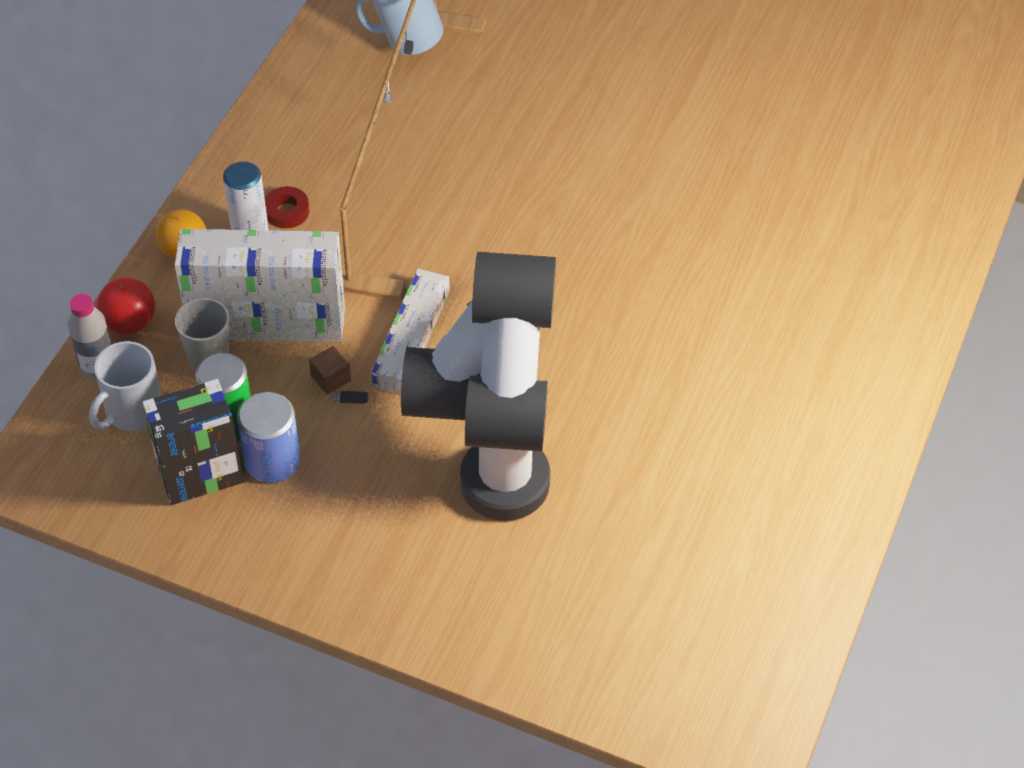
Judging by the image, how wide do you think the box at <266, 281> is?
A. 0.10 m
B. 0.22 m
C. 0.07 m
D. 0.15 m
B.
